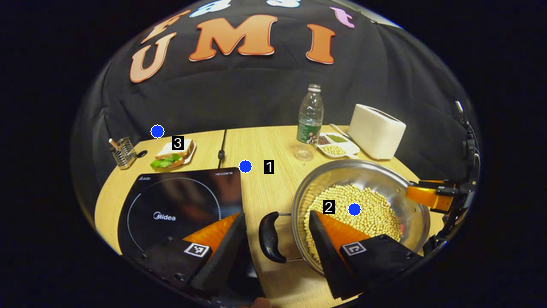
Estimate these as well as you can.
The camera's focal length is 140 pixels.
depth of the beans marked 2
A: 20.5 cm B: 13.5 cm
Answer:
A
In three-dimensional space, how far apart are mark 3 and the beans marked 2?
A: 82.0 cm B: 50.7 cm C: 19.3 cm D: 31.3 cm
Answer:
A
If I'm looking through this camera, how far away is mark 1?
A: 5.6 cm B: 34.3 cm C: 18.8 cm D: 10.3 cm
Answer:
B
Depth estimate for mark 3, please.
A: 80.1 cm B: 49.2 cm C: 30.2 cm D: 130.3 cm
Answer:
B
